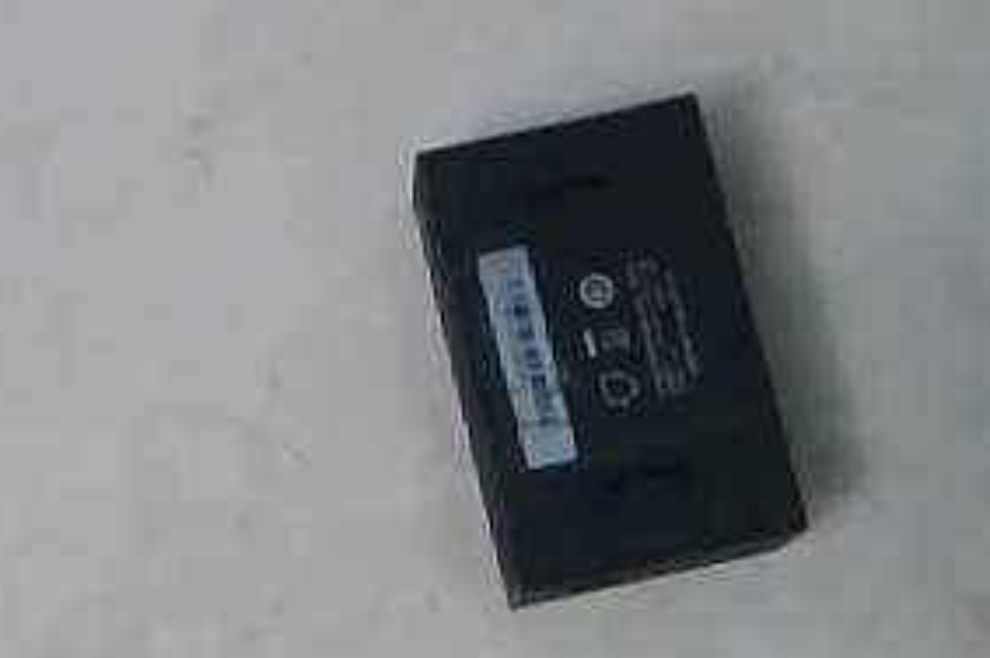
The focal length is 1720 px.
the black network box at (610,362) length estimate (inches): 3.2
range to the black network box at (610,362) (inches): 12.0
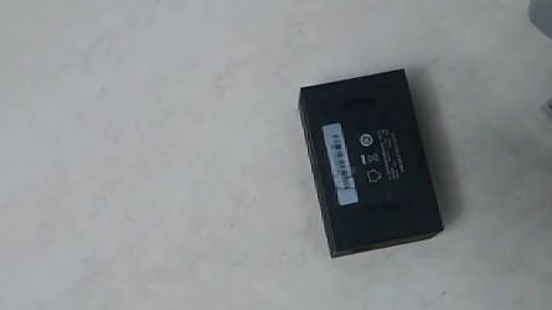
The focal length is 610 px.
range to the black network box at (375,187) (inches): 11.3
